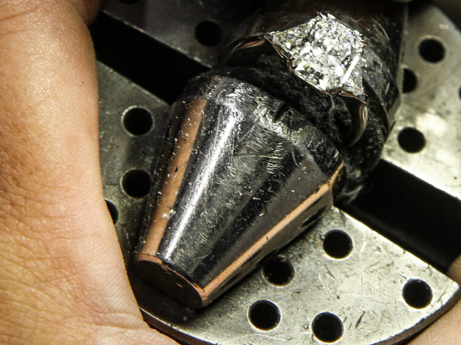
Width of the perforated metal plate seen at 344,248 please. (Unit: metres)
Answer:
Close to 0.07 meters.
